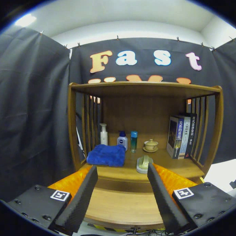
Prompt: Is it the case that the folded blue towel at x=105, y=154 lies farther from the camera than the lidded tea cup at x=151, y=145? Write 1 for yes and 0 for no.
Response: 0

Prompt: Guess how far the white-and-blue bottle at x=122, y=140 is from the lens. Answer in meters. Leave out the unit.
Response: 0.684

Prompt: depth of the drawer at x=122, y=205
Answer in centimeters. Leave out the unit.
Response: 32.9

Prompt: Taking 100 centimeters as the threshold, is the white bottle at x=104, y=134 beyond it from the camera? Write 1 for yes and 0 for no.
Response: 0

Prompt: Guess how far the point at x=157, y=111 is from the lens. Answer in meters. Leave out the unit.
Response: 0.708

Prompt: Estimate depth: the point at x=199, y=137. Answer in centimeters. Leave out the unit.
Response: 45.1

